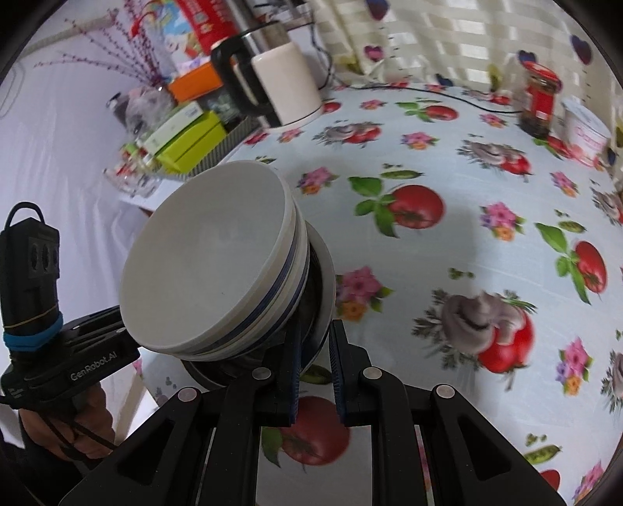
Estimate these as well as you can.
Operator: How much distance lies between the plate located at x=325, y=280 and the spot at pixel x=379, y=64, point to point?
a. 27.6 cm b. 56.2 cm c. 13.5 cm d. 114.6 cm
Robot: b
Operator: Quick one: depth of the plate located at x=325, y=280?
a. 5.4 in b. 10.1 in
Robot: a
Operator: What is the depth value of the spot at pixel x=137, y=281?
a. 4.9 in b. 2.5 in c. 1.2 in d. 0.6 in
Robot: a
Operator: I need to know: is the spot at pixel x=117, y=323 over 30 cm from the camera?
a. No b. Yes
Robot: a
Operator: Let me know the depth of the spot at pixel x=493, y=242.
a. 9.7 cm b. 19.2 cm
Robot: b
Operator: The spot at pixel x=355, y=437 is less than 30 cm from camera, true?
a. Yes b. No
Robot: a
